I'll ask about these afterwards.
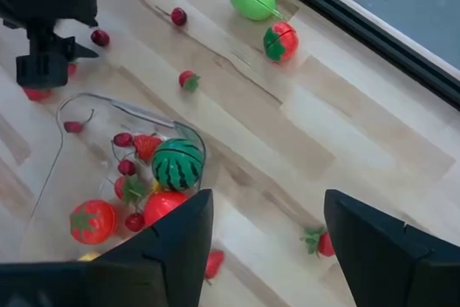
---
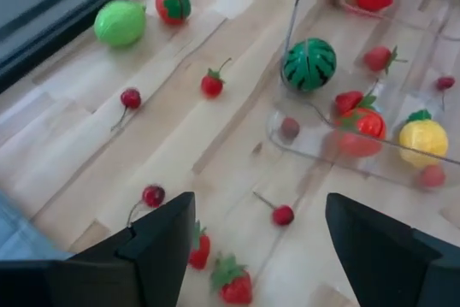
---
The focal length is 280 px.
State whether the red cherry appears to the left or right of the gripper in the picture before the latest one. left
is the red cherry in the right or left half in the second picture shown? left
